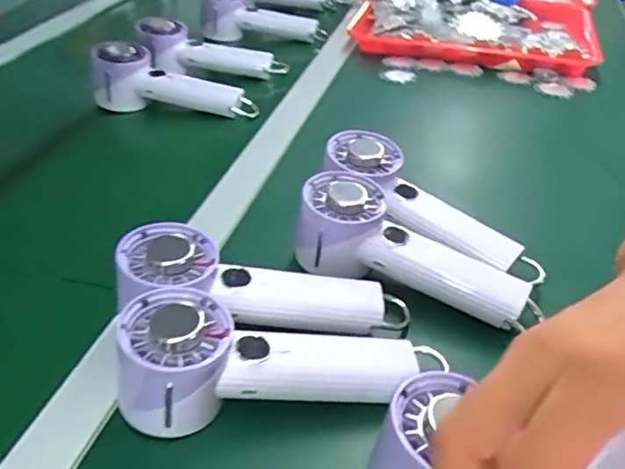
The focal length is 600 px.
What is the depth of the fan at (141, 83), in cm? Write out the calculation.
Opposite edges: (93, 96), (256, 105)
Real span ≈ 19.5 cm
Apparent span = √((256 − 93)² + (105 − 96)²) = 163 px
Depth = focal length × real span / apparent span = 600 × 19.5 / 163 = 71.8 cm
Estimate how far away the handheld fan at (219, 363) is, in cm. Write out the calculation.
Opposite edges: (118, 407), (441, 354)
Real span ≈ 20.3 cm
Apparent span = √((441 − 118)² + (407 − 354)²) = 327 px
Depth = focal length × real span / apparent span = 600 × 20.3 / 327 = 37.2 cm
